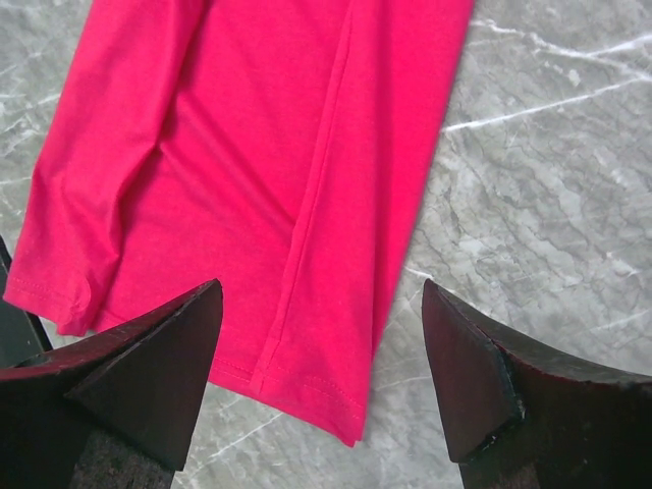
I need to know which is nearer the camera, the spot at (x=442, y=204) or the spot at (x=519, y=400). Tell me briefly.
The spot at (x=519, y=400), by the look of it.
From the spot at (x=442, y=204), how far is the spot at (x=509, y=310)? Tell me briefly.
Around 71 mm, point to point.
Depth reading at the spot at (x=535, y=442)? Answer in a sentence.
That's 64 mm.
I want to know how far the spot at (x=509, y=310) is from the camera. Tell me briefly.
Roughly 224 mm from the viewpoint.
The spot at (x=119, y=195) further away than the spot at (x=607, y=33)?
yes
